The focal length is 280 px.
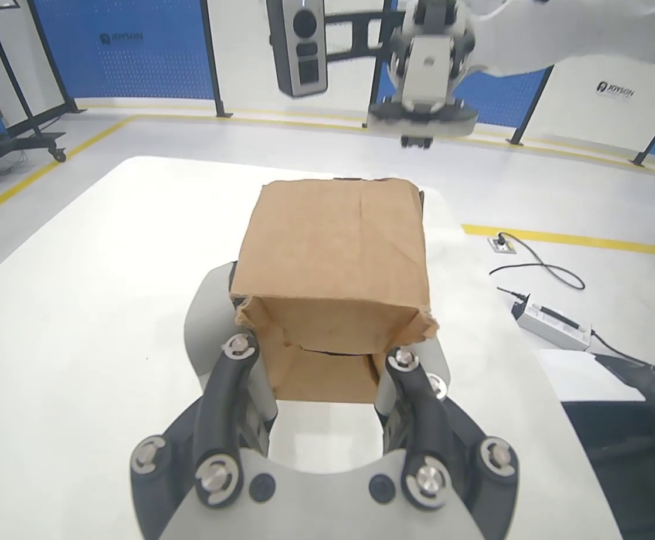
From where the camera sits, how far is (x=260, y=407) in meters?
0.093

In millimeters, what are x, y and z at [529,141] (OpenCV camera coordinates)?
(2007, -1287, 2790)

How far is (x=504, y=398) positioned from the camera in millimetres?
242

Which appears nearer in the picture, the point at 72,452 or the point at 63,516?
the point at 63,516

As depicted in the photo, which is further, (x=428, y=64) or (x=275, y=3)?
(x=275, y=3)

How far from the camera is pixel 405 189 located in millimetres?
132

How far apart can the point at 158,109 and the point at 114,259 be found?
122.48 inches

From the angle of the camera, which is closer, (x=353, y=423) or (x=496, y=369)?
(x=353, y=423)

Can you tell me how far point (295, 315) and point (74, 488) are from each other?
207 mm

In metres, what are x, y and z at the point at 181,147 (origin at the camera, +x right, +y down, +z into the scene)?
(-1.094, -0.919, 2.122)

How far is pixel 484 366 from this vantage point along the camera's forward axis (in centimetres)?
26.5

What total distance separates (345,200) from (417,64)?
0.284ft

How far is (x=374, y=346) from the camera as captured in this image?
0.111m

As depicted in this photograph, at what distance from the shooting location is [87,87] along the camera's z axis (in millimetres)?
2527

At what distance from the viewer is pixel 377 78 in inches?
96.33

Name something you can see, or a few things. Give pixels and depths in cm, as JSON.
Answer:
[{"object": "carton", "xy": [338, 252], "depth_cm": 10.9}]

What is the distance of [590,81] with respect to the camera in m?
2.407

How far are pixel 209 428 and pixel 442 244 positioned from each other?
0.405 metres
